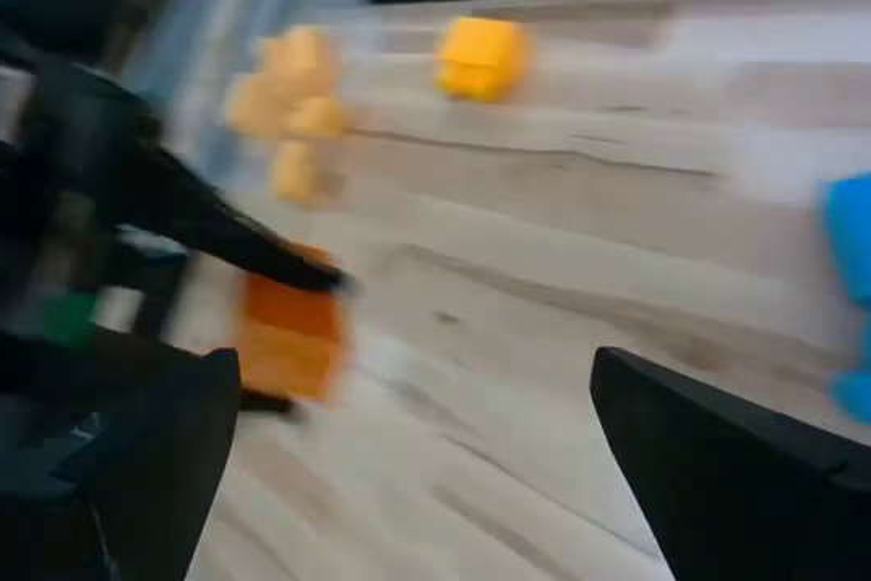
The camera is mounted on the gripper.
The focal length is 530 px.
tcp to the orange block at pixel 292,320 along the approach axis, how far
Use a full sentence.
The remaining forward travel before the fingers are even with the orange block at pixel 292,320 is 1.4 inches.

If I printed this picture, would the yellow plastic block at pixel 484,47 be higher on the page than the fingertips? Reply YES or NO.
YES.

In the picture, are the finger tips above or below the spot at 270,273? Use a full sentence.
In the picture, the finger tips are below the spot at 270,273.

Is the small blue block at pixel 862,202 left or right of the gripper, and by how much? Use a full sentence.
The side offset from the fingertips to the small blue block at pixel 862,202 works out to 8.9 inches right.

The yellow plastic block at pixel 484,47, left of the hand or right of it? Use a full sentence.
Aligning the TCP with the yellow plastic block at pixel 484,47 requires a shift to the right.

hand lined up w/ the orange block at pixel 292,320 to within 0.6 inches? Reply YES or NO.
NO

